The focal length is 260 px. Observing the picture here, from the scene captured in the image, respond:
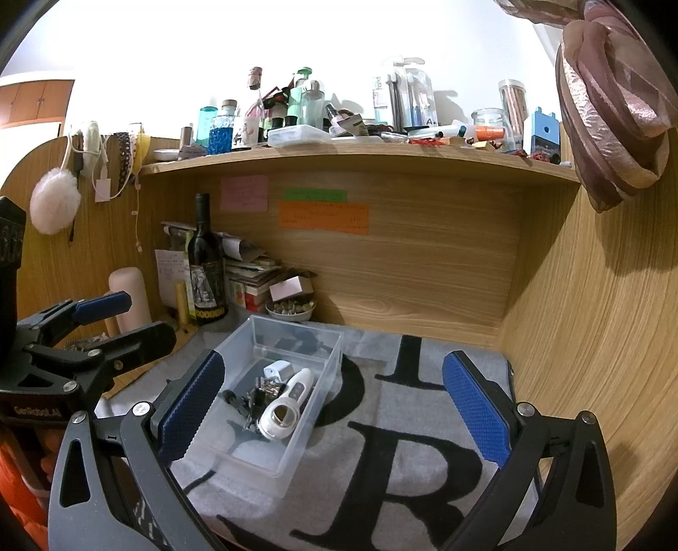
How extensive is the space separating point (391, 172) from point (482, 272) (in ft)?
0.892

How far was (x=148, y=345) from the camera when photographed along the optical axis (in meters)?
0.106

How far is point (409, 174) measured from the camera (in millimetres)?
466

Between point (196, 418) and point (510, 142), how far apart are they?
40.9cm

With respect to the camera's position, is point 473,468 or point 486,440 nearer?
point 486,440

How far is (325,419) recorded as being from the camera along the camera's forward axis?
319 millimetres

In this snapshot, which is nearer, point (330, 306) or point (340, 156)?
point (340, 156)

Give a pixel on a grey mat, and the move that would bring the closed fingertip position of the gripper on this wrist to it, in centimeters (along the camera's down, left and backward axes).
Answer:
(406, 428), offset (16.1, -9.9, -17.3)

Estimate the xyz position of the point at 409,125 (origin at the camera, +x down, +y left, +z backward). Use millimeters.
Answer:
(-285, -141, -401)

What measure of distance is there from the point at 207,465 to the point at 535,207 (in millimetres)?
612

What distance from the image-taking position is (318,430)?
30.0 centimetres

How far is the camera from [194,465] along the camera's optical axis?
8.51 inches

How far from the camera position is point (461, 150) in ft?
0.795

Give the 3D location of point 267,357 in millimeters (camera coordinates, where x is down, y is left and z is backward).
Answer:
(134, 115, -441)

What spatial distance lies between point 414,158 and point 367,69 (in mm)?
346

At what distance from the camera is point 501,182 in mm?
381

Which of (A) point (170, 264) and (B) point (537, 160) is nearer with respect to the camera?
(B) point (537, 160)

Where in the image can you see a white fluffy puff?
(55, 206)

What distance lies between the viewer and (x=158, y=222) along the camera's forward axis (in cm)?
51.4
